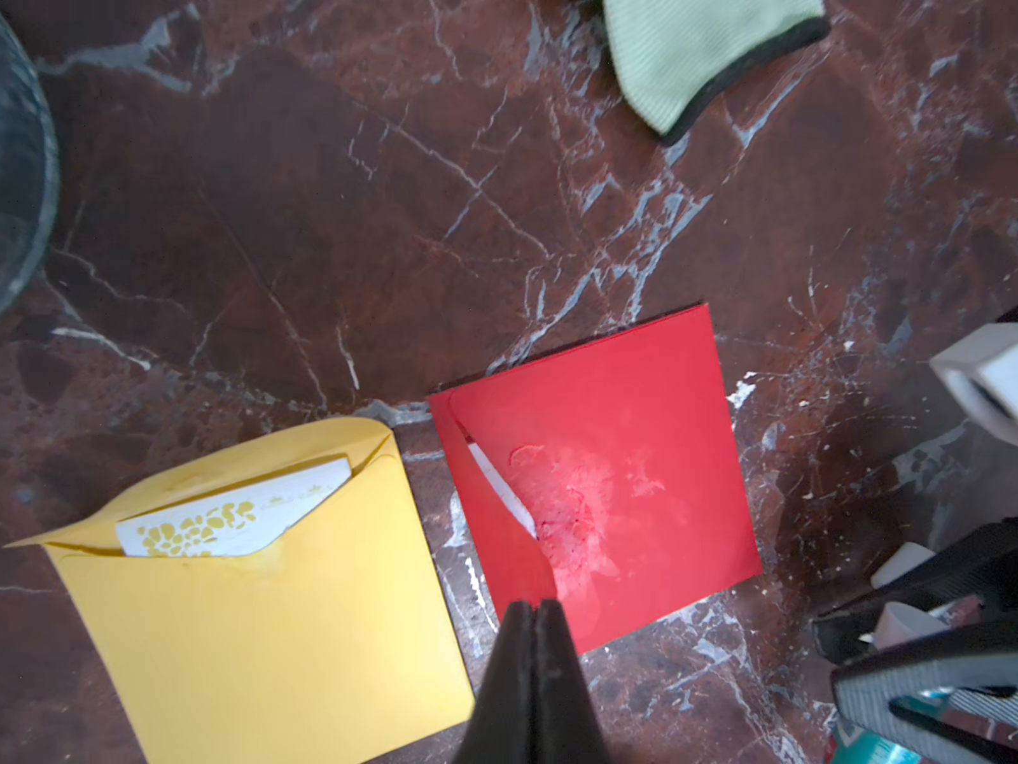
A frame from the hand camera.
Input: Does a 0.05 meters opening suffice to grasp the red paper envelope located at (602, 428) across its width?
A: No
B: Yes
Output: A
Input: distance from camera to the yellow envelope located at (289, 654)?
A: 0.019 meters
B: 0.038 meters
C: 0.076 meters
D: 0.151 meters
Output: D
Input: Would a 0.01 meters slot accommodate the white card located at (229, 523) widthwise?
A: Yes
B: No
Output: B
